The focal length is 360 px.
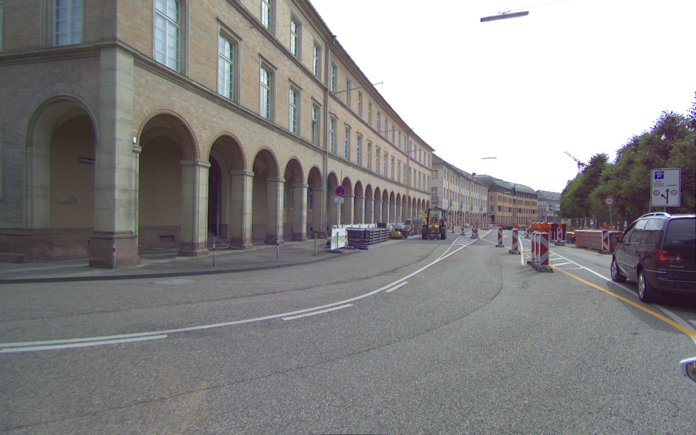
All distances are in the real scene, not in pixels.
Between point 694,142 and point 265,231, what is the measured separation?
2853 centimetres

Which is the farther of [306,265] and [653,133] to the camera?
[653,133]

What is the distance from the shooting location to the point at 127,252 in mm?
10163

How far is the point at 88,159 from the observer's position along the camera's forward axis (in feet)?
40.4

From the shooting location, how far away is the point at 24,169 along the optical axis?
416 inches

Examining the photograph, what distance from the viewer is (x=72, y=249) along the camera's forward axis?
39.2 ft

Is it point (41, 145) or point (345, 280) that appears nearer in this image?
point (345, 280)

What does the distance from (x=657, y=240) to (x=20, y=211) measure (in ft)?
52.3

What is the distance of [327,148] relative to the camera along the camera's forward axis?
2553cm

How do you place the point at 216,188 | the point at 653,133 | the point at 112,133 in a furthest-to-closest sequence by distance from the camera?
the point at 653,133 > the point at 216,188 > the point at 112,133

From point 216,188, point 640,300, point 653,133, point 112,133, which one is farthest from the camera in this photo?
point 653,133

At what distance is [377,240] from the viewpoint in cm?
2493

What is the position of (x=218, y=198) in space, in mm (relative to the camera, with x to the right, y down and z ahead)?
(-7259, -1133, 19649)

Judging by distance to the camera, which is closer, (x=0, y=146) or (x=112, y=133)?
(x=112, y=133)

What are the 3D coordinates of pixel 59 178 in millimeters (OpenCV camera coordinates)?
(-9385, -1287, 11504)

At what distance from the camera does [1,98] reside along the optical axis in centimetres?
1068

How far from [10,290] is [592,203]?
60.5 meters

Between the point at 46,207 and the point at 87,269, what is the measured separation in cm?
381

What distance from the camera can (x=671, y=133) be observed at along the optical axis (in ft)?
98.5

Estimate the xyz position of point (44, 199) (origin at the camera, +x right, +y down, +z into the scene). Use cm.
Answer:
(-948, -60, 1105)

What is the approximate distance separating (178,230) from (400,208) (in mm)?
39950

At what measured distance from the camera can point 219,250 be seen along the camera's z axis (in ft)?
46.9

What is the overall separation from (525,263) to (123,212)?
13.0 metres
